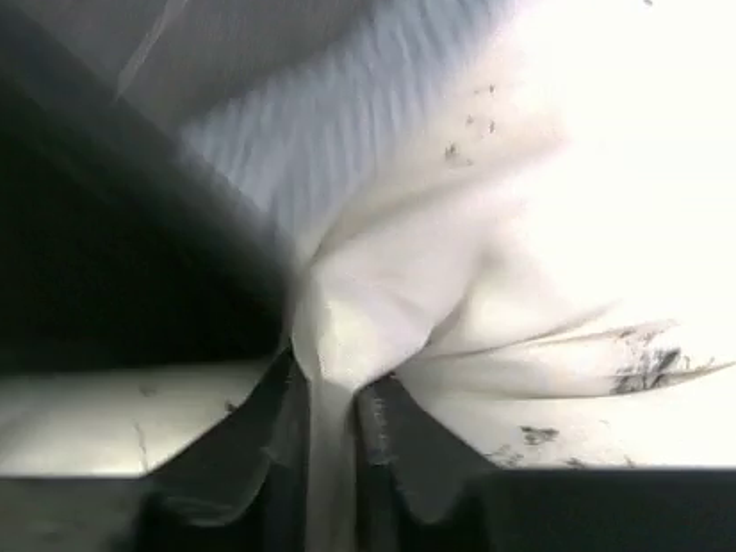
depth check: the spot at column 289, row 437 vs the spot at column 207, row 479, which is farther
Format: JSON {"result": "spot at column 289, row 437"}
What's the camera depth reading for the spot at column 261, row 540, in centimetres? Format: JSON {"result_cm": 6.5}
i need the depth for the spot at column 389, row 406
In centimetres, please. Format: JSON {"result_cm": 11.0}
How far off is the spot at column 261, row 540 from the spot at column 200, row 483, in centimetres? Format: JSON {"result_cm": 1.6}
